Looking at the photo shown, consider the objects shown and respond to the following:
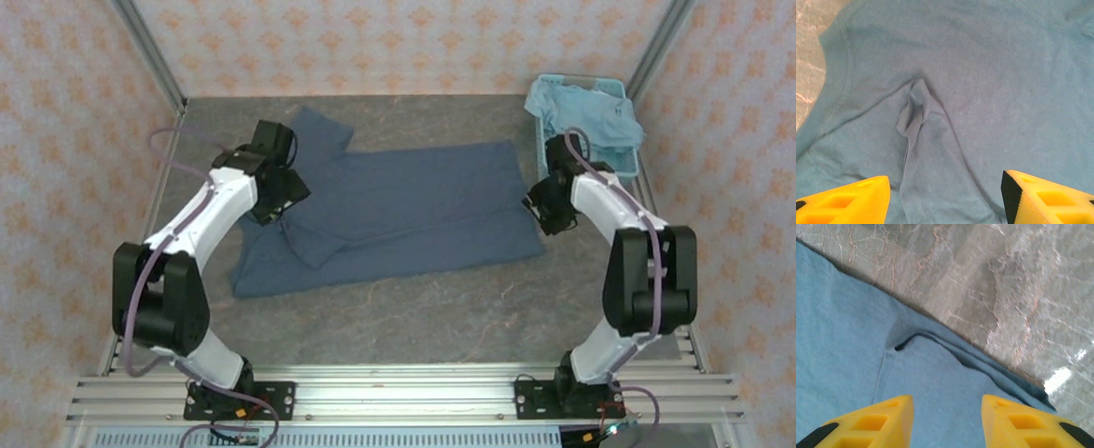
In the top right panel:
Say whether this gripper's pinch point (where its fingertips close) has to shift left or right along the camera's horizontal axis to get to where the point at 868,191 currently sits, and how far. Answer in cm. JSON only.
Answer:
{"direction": "left", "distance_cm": 3.1}

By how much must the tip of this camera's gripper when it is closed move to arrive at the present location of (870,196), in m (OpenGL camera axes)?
(-0.030, 0.001, 0.021)

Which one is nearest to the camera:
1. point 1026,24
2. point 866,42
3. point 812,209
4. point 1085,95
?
point 812,209

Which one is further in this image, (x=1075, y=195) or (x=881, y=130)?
(x=881, y=130)

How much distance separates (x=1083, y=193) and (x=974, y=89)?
14.7 cm

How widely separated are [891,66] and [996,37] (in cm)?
11.7

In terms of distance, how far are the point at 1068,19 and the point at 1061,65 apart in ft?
0.171

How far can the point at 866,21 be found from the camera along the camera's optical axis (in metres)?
0.177

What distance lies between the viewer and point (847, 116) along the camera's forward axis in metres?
0.183

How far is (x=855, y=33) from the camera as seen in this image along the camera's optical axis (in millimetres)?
177

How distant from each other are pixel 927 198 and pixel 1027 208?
6.28 inches

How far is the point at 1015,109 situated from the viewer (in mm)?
211

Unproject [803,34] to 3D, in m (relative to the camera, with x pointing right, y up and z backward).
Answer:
(-0.130, 0.073, -0.170)

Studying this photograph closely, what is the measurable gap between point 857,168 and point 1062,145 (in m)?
0.241

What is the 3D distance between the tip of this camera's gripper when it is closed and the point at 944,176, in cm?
11.8

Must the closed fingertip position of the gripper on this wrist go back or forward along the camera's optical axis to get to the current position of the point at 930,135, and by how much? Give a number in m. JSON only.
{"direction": "forward", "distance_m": 0.105}

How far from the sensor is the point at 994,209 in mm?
220

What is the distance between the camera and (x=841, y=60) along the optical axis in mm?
177

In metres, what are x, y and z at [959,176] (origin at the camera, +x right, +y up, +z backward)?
(0.020, -0.074, -0.209)

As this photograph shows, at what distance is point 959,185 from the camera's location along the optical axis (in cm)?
21.0

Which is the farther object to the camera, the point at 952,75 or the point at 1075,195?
the point at 952,75

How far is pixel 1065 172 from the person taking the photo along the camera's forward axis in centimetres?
23.1

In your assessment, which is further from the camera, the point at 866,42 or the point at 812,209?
the point at 866,42

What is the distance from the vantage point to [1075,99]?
223mm

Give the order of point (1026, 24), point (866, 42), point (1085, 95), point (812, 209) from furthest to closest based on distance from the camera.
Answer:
point (1085, 95) > point (1026, 24) > point (866, 42) > point (812, 209)

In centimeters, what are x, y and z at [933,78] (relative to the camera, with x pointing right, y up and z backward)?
(-1.0, 3.6, -19.3)

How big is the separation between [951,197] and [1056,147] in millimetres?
143
